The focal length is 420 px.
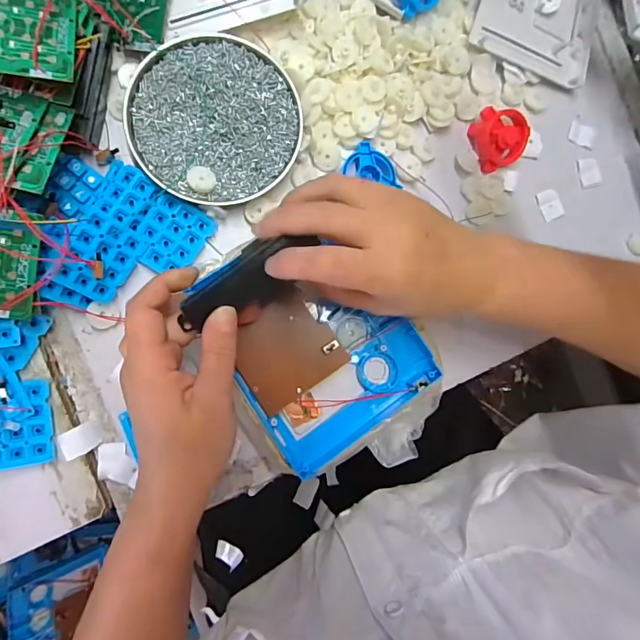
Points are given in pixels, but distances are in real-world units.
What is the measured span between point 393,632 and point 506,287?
21.5 centimetres

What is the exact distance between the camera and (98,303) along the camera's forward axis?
320mm

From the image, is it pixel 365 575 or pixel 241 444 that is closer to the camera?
pixel 365 575

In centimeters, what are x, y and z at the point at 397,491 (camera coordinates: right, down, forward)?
(6.4, 14.1, 37.9)

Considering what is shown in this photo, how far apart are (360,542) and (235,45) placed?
15.47 inches

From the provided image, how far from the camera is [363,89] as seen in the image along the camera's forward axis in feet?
1.145

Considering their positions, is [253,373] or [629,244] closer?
[253,373]

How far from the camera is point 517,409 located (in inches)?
43.85

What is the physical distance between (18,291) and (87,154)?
12.1 centimetres

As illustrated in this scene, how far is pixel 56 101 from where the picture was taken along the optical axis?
272 millimetres

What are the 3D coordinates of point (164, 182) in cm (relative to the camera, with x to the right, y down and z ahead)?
(-12.4, -11.0, 31.9)

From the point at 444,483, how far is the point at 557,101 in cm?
37.0

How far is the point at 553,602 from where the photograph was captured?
0.817ft

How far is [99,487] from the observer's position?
32.7 cm

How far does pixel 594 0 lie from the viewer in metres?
0.399

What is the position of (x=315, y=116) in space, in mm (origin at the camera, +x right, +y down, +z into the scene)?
(-4, -174, 342)

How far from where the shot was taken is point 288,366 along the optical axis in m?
0.325

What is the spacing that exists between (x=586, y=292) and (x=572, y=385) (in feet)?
2.895

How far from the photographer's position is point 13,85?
0.261 meters

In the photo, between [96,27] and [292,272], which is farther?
[96,27]

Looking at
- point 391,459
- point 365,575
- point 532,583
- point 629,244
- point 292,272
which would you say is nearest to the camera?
point 292,272

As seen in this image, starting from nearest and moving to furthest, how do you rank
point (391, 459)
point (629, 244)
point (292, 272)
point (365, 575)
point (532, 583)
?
point (292, 272), point (532, 583), point (365, 575), point (391, 459), point (629, 244)

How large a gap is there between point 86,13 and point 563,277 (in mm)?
378
